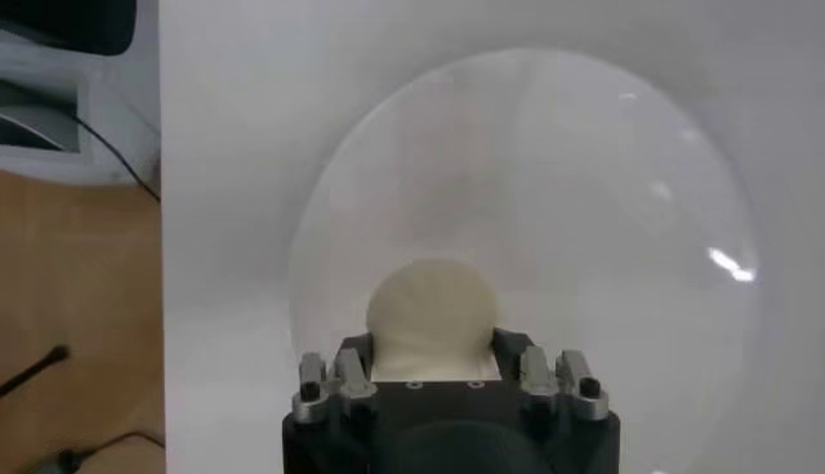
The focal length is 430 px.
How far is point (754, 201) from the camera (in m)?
0.312
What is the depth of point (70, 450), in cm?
100.2
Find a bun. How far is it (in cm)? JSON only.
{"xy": [432, 303], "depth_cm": 22.9}
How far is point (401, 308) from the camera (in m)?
0.228
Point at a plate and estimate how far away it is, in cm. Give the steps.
Position in the image: (606, 206)
Endpoints: (328, 166), (753, 318)
Apparent span = √((753 - 328)² + (318 - 166)²) = 451 px
Actual span ≈ 30.4 cm
Depth = focal length · actual span / apparent span = 430 · 30.4 / 451 = 29.0 cm
